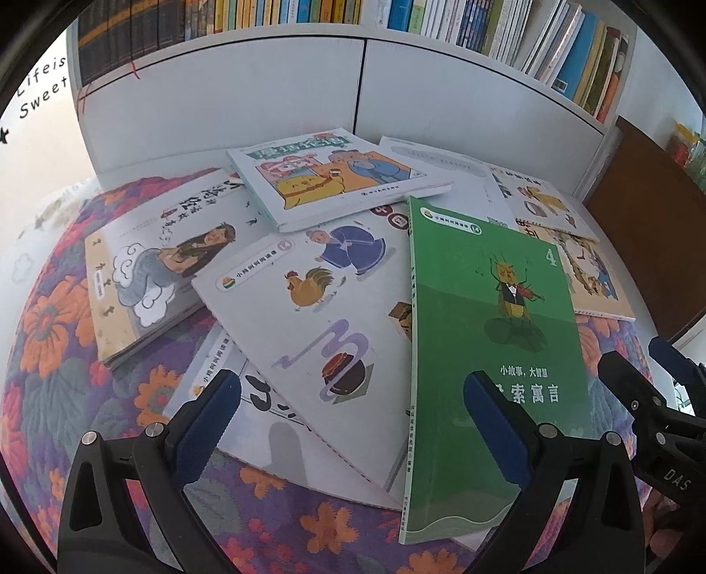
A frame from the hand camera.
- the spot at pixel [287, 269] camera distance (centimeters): 15.9
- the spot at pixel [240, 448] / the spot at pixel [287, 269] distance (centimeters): 10.6
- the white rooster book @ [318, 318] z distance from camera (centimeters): 14.6
